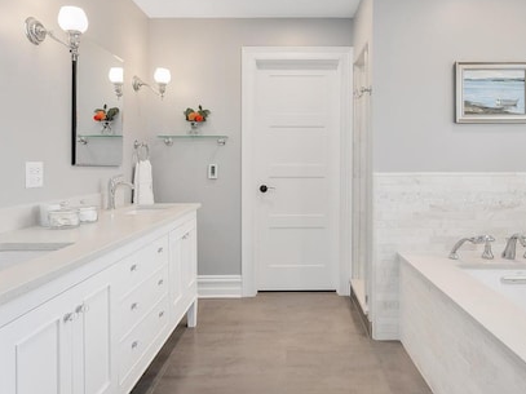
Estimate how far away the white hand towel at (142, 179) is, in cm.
344.9
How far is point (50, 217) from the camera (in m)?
2.188
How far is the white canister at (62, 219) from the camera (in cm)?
215.2
